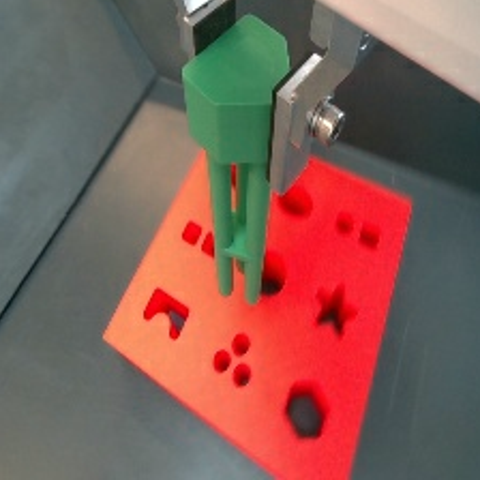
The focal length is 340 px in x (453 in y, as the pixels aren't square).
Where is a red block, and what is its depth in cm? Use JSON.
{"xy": [286, 378], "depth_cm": 28.2}
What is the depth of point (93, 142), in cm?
46.5
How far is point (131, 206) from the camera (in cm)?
43.3
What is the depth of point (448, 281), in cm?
34.8
